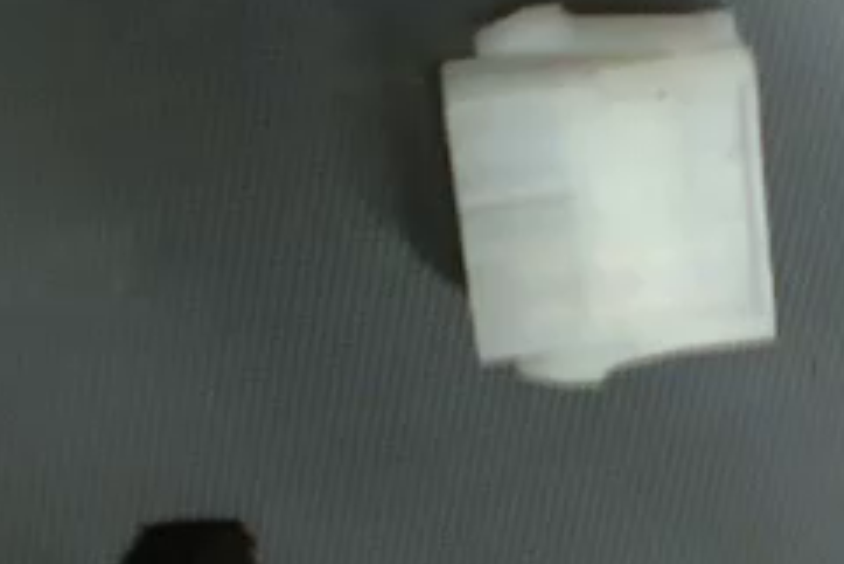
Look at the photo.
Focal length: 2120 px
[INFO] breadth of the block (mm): 24
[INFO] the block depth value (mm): 163
